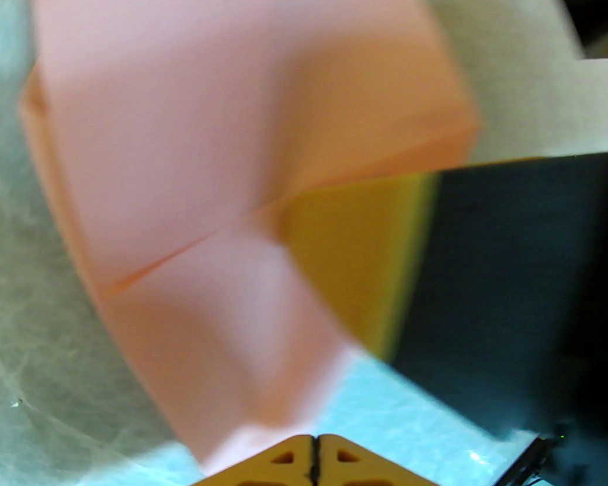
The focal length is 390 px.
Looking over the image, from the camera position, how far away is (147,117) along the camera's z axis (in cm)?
7.4

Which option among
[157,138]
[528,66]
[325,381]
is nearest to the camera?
[157,138]

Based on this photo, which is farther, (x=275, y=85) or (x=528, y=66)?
(x=528, y=66)

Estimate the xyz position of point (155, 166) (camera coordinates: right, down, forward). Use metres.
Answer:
(-0.031, -0.016, 0.077)

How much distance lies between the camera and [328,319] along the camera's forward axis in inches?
4.37

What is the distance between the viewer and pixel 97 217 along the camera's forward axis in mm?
73

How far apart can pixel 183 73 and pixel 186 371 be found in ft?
0.230

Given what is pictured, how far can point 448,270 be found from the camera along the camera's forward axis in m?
0.062

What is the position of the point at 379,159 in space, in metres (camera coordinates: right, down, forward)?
(0.022, -0.024, 0.109)

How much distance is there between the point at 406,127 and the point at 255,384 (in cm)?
8.6

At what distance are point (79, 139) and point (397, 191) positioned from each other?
0.062 metres

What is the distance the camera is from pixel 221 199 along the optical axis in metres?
0.087

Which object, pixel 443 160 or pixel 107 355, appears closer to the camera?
pixel 107 355

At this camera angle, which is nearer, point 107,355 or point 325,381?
point 107,355

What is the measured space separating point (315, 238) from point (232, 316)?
0.029 metres

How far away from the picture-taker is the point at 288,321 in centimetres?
10.4

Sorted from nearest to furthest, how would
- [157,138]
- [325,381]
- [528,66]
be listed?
[157,138], [325,381], [528,66]

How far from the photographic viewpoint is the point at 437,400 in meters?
0.065

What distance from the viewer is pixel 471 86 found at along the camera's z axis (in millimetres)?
126

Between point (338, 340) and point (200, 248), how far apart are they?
0.052 meters

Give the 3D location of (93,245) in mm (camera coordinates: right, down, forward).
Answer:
(-44, 0, 74)

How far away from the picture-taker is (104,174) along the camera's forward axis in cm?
7.2

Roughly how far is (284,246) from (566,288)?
0.212 feet
